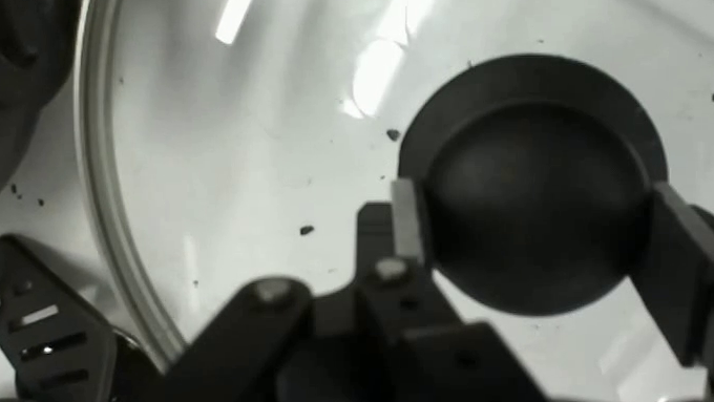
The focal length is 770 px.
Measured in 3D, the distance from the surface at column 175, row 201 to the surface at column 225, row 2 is 9.9 cm.
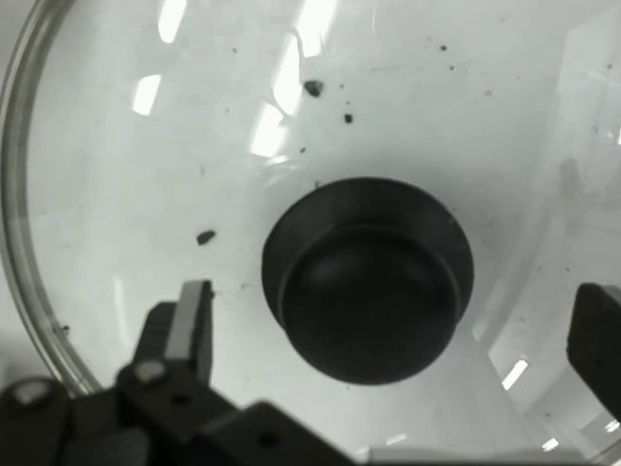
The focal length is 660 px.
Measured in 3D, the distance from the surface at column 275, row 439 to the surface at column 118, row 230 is 15.3 cm.
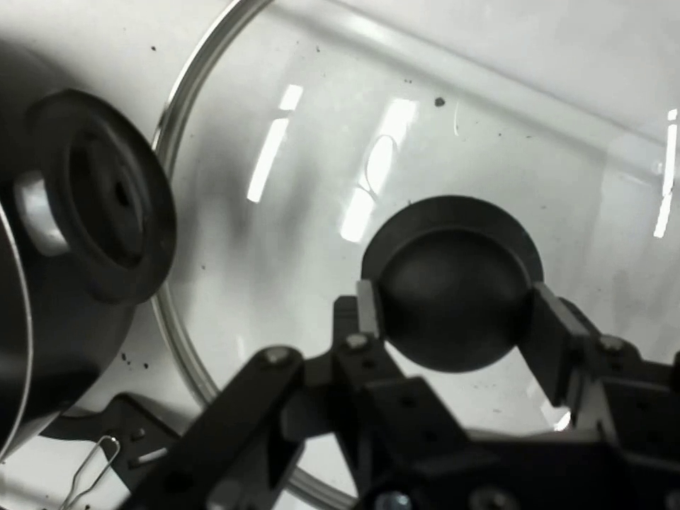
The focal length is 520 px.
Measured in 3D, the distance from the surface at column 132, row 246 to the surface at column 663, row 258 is 23.9 cm.
